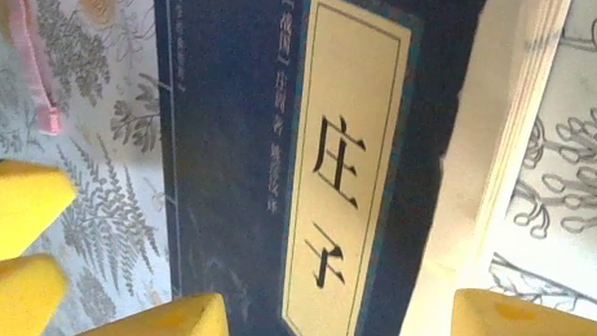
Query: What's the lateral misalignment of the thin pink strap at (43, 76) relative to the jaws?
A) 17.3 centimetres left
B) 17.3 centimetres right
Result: A
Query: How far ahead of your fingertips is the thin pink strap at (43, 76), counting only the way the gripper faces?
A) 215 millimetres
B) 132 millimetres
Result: A
